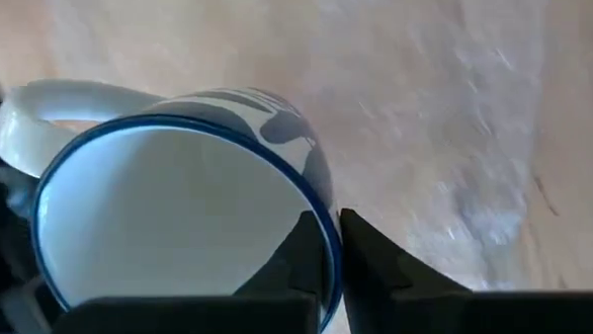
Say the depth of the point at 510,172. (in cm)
Depth: 18.3 centimetres.

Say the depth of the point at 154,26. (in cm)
Depth: 19.9 centimetres.

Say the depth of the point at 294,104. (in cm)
Depth: 19.6 centimetres.

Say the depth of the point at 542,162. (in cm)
Depth: 17.8 centimetres.

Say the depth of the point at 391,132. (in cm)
Depth: 19.0 centimetres.

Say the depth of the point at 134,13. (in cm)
Depth: 19.9 centimetres.

